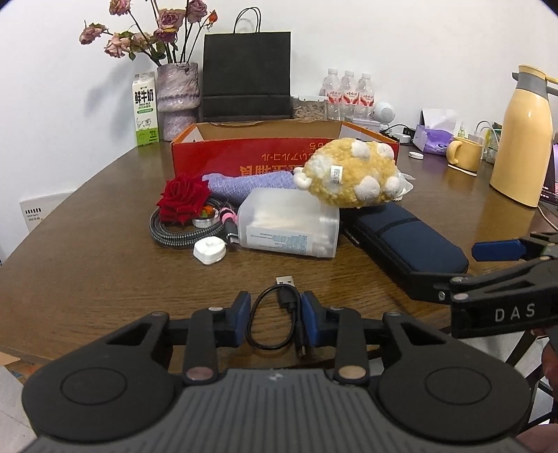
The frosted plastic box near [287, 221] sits 21.2 centimeters from the camera.
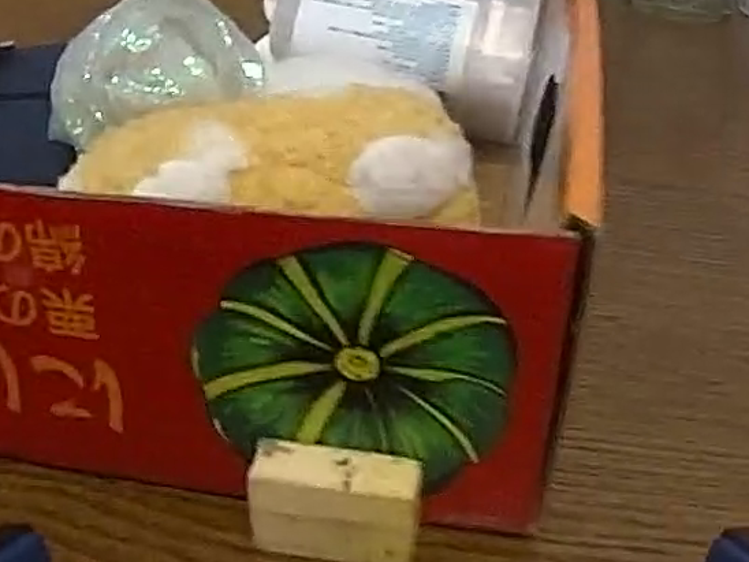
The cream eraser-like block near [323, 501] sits 18.9 centimeters from the camera.
